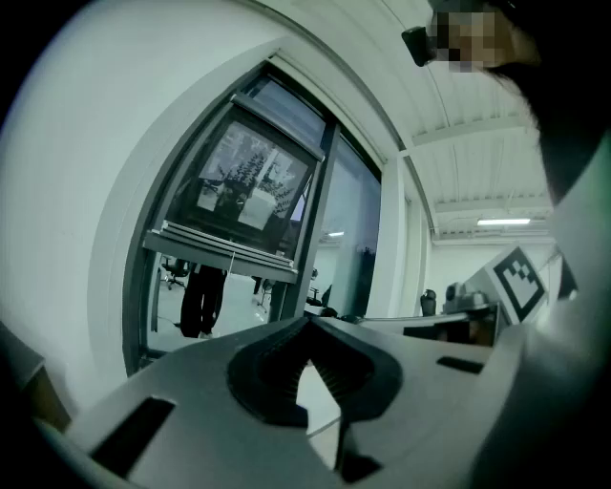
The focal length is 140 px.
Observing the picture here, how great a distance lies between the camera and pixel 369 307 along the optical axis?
4.062 ft

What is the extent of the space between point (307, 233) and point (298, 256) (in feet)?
0.484

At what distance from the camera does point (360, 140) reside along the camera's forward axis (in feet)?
3.951

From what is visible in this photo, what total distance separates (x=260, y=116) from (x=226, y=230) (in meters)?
0.680

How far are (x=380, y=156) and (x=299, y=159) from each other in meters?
1.198

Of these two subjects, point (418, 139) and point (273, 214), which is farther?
point (418, 139)

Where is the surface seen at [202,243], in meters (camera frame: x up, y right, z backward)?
(0.005, -0.434, -0.517)

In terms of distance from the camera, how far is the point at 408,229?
205.1cm

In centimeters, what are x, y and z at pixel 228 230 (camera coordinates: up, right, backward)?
(6.2, -36.1, -60.4)

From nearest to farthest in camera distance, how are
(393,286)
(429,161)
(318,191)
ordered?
(318,191), (393,286), (429,161)

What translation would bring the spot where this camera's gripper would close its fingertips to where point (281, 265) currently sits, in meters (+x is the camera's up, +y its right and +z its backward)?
(-0.057, -0.151, -0.638)

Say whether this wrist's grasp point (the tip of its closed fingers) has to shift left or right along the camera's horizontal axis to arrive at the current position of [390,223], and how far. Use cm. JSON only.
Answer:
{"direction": "right", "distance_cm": 82.8}

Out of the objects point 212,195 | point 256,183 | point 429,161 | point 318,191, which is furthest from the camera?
point 429,161

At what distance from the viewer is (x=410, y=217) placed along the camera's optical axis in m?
2.075

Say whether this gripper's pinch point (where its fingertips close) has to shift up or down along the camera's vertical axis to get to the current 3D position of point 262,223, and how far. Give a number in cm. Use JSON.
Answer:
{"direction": "up", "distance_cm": 16.1}

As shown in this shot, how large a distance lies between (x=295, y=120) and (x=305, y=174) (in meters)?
0.596

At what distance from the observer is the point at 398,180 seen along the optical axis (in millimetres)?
1373

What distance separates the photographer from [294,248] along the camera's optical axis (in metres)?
0.818

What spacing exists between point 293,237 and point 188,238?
0.519 m

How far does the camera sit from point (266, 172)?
2.358 ft

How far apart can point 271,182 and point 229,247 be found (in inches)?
16.09

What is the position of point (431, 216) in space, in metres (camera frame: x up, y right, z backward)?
(0.593, 2.622, -2.475)

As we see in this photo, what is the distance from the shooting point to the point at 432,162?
148.7cm

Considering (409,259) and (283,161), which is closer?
(283,161)

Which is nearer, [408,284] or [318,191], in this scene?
[318,191]

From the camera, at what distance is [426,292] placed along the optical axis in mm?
2076

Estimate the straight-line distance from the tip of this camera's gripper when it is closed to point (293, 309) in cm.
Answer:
72.9
